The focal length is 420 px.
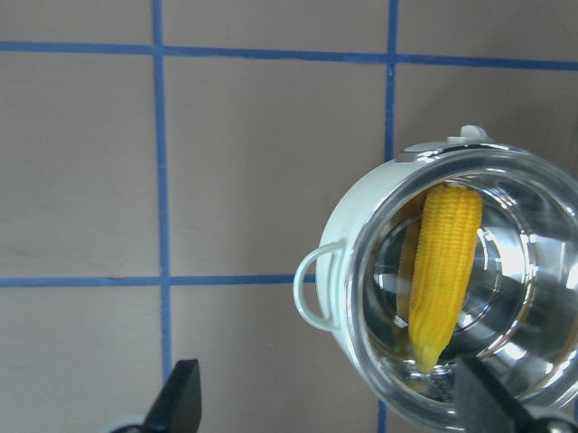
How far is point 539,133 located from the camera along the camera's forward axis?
0.463 m

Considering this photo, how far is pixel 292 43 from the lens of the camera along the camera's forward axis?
0.430m

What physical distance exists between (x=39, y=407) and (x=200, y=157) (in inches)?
12.38

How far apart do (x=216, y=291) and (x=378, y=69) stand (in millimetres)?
291

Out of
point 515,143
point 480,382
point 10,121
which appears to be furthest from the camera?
point 515,143

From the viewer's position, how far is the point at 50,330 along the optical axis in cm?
43.2

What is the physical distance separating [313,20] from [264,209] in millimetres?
202

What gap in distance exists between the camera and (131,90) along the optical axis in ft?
1.372

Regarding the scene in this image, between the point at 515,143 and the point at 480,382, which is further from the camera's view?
the point at 515,143

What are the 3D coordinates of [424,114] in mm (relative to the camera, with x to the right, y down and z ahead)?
(142, -110, 449)

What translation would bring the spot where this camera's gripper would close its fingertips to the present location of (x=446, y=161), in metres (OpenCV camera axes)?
(0.106, -0.100, 0.161)

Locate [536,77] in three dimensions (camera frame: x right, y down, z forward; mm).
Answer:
(267, -153, 457)

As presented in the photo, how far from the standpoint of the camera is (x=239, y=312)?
0.449m

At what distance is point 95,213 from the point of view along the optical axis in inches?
16.75

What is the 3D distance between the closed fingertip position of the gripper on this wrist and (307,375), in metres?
0.324

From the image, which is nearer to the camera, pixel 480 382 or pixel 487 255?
pixel 480 382

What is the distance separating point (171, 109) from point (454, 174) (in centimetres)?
27.9

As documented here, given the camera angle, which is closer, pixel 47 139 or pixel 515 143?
pixel 47 139

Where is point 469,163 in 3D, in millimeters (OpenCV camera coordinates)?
(137, -41, 326)

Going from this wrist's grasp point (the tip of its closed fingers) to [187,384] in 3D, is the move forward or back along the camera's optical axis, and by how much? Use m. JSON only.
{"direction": "back", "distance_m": 0.031}

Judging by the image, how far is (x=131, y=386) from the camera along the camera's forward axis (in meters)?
0.445

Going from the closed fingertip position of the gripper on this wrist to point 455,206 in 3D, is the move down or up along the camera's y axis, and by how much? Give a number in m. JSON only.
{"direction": "up", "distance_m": 0.067}

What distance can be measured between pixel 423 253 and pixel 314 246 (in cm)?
11.9

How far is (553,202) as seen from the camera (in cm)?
34.5

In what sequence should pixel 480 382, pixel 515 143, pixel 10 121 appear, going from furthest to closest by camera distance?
pixel 515 143 → pixel 10 121 → pixel 480 382

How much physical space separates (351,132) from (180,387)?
0.361 m

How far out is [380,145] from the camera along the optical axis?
44.8 cm
